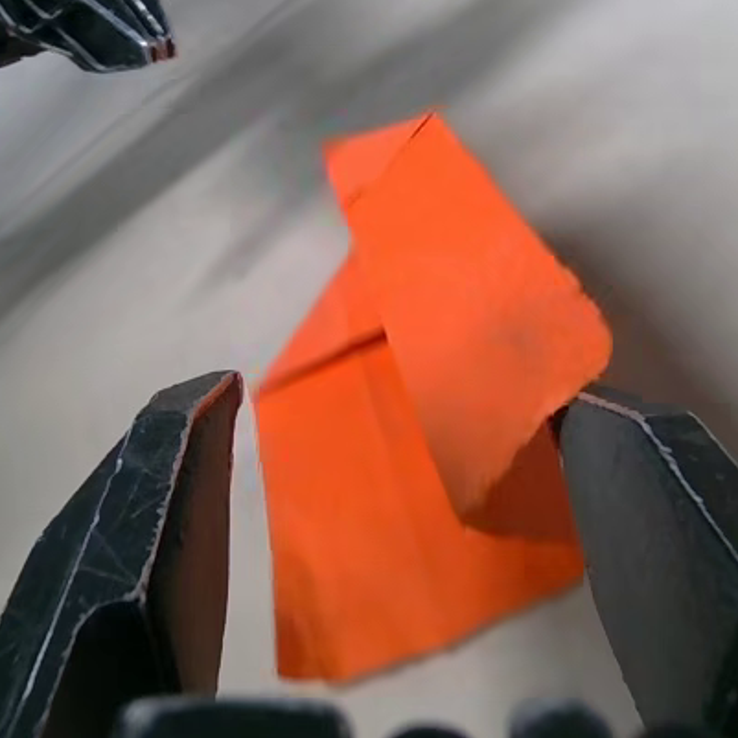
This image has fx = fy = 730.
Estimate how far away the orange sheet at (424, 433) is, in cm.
13.6
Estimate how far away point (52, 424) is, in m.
0.219
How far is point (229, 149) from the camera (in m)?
0.258
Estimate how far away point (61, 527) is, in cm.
6.7
